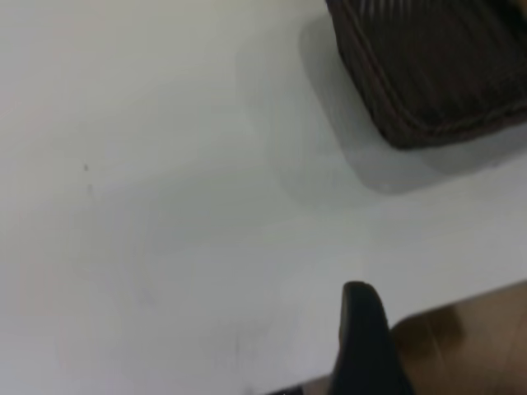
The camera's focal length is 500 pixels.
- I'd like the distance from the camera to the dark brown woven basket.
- It's roughly 48.4 centimeters from the lens.
